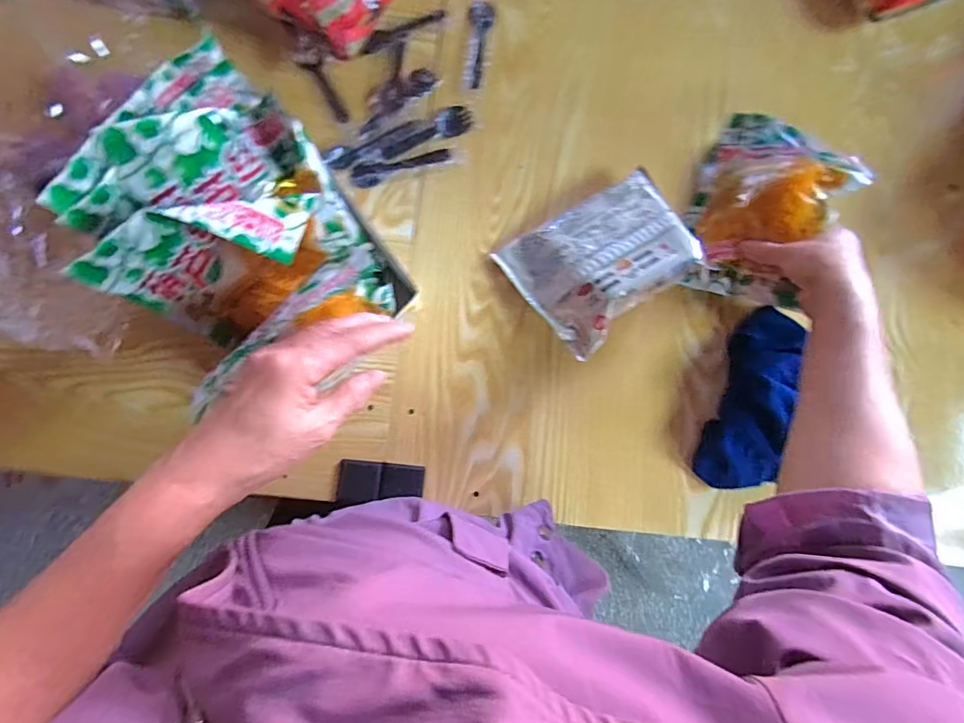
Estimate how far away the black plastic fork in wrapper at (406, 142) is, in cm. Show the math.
Edges: (328, 165), (472, 115)
Physical size across the view ≈ 16.7 cm
Apparent size = √((472 - 328)² + (165 - 115)²) = 152 px
Focal length ≈ 510 px
Depth = focal length × physical size / apparent size = 510 × 16.7 / 152 = 56.0 cm
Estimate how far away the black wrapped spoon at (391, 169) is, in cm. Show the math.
Edges: (350, 179), (453, 156)
Physical size across the view ≈ 11.6 cm
Apparent size = √((453 - 350)² + (179 - 156)²) = 106 px
Depth = focal length × physical size / apparent size = 510 × 11.6 / 106 = 55.8 cm
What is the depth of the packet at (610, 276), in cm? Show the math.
Edges: (531, 307), (666, 200)
Physical size across the view ≈ 17.4 cm
Apparent size = √((666 - 531)² + (307 - 200)²) = 172 px
Depth = focal length × physical size / apparent size = 510 × 17.4 / 172 = 51.6 cm
